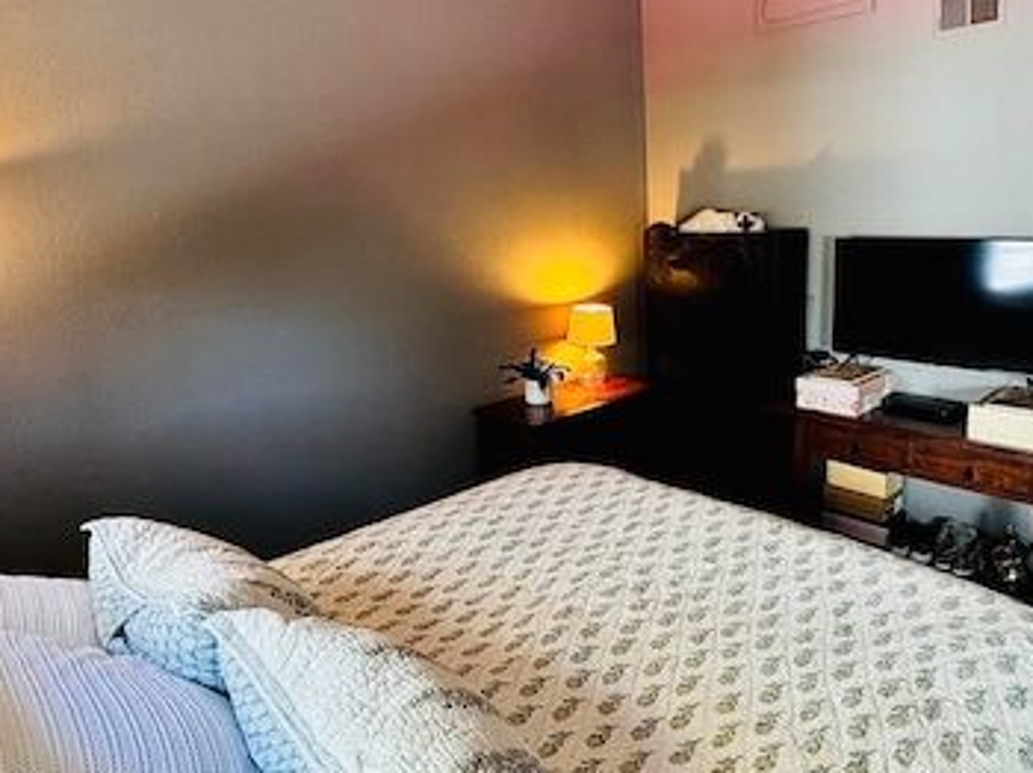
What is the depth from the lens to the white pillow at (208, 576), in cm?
134.1
